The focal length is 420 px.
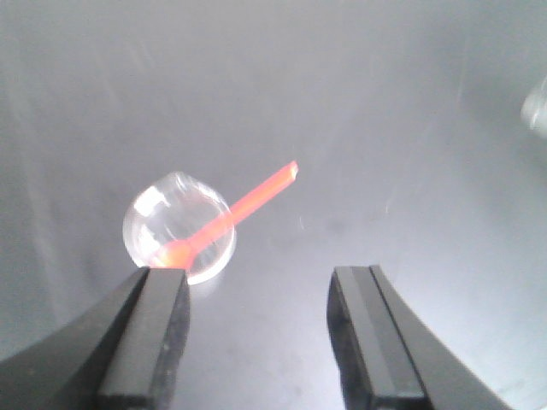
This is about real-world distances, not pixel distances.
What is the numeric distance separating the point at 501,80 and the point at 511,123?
0.152ft

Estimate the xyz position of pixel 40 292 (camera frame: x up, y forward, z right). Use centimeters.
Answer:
(-6.9, 27.2, -14.2)

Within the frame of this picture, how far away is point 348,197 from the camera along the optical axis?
332 mm

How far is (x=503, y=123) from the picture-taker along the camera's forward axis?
0.380 meters

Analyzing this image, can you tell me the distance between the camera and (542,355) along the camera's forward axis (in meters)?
0.302

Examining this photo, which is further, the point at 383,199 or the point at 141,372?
the point at 383,199

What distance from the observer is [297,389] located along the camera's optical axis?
27.1 cm

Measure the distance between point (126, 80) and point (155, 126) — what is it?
0.160 feet

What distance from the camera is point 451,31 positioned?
41.8 centimetres

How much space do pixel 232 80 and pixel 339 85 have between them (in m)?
0.095

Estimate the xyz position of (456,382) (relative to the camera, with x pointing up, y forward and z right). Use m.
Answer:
(-0.033, 0.070, 0.032)

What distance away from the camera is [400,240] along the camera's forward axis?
323mm

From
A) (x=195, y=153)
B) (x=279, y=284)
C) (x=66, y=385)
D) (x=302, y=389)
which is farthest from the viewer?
(x=195, y=153)

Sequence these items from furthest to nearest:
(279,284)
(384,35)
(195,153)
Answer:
(384,35)
(195,153)
(279,284)

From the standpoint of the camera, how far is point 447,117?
14.74 inches

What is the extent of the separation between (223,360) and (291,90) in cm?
22.0

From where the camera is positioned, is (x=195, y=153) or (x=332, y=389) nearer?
(x=332, y=389)

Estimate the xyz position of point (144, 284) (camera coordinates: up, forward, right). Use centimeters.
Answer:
(-2.4, 10.1, -2.8)

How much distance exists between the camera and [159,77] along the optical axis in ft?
1.153

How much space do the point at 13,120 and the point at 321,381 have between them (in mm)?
289

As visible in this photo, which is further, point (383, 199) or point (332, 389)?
point (383, 199)

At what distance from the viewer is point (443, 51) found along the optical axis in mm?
405
